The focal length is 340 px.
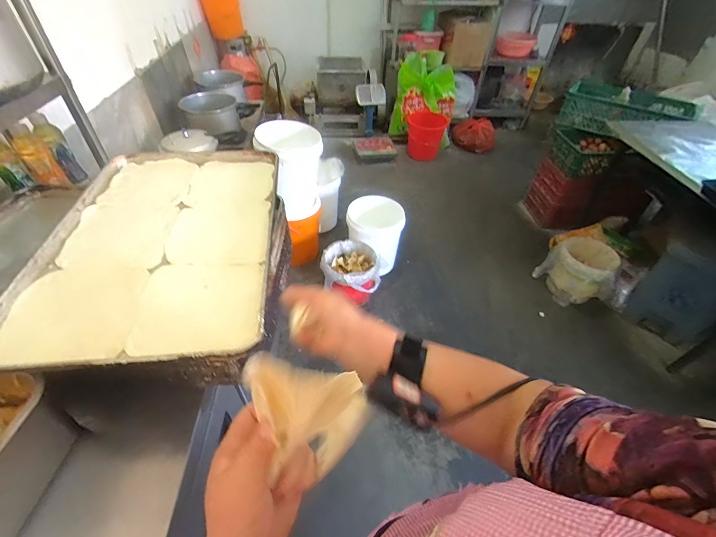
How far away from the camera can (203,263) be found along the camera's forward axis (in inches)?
24.19

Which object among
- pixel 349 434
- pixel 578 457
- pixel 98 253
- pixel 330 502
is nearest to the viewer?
pixel 578 457

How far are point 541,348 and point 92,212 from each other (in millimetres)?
2073

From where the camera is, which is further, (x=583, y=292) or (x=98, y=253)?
(x=583, y=292)

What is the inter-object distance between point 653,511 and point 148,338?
1.856 feet

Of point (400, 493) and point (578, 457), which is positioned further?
point (400, 493)

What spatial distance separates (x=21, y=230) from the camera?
28.69 inches

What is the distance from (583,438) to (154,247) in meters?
0.69

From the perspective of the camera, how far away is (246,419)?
0.850ft

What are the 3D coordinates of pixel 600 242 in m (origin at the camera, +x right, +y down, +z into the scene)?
(1.311, -0.138, 1.860)

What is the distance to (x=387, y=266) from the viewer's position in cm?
183.0

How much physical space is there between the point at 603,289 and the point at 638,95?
3.795 feet

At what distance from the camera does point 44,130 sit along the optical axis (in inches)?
37.32

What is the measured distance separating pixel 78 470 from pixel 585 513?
0.72 m

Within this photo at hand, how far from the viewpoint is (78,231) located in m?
0.65

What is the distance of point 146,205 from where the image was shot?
719 millimetres

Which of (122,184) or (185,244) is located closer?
(185,244)

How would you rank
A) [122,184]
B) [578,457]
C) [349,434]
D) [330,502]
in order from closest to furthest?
1. [578,457]
2. [349,434]
3. [122,184]
4. [330,502]

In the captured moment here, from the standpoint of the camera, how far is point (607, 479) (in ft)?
0.75

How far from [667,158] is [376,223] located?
133.6 centimetres

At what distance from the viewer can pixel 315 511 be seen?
1.21 meters

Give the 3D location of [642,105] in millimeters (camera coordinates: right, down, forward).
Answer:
(1580, -903, 1916)

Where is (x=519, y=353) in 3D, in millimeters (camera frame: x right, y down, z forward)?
(823, 436, 1742)
